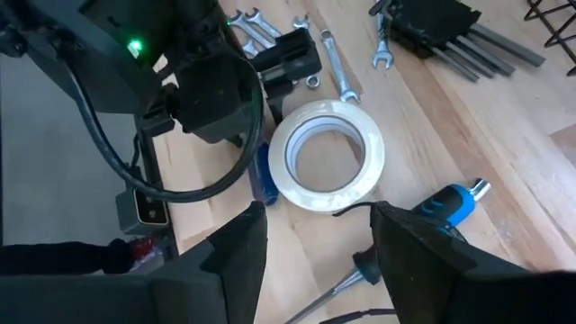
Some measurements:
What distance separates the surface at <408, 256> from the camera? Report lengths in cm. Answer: 7.7
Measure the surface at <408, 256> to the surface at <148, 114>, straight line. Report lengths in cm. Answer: 26.6
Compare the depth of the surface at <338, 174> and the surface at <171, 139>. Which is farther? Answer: surface at <171, 139>
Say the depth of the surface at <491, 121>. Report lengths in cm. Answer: 29.6
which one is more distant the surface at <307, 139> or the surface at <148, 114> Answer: surface at <307, 139>
